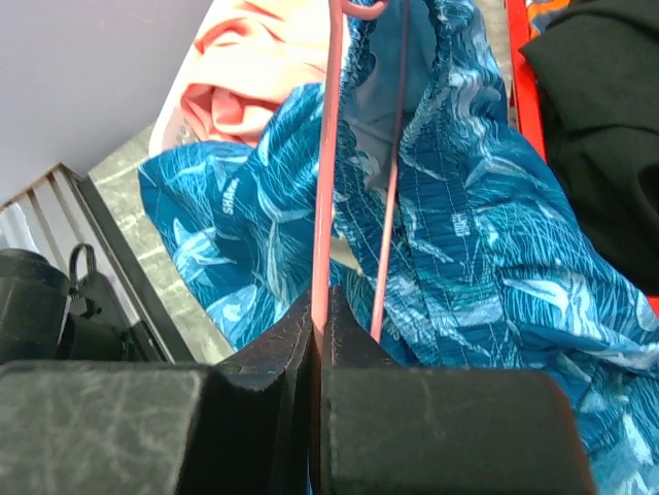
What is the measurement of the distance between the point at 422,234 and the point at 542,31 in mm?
210

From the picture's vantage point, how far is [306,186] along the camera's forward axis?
0.262 meters

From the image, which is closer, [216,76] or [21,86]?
[216,76]

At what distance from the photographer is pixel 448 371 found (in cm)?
3.4

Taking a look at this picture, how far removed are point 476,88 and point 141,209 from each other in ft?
1.200

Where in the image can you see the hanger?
(322, 155)

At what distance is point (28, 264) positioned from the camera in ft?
0.824

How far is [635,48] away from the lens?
9.99 inches

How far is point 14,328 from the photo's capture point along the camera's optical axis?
232 millimetres

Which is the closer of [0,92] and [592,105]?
[592,105]

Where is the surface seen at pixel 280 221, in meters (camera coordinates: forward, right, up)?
(0.266, -0.038, 0.016)

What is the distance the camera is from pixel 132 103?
50.6 cm

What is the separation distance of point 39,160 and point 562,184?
56.2 centimetres

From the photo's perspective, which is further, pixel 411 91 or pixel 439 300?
pixel 439 300

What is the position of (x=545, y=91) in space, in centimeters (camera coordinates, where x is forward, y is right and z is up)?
(27.4, 14.2, 10.5)

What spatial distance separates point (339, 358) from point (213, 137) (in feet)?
1.127

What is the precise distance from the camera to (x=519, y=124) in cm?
27.0

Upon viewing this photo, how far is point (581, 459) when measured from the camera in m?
0.030
